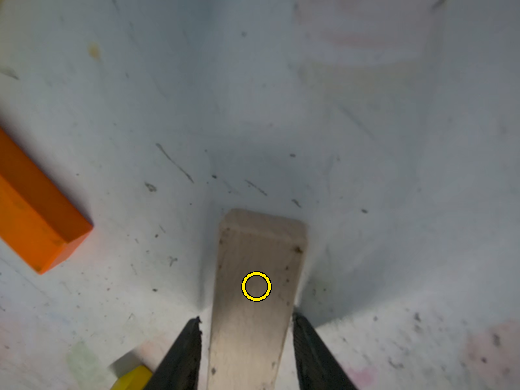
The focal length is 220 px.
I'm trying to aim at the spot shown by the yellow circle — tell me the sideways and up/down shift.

Right: 0.4 centimetres, up: 2.8 centimetres.

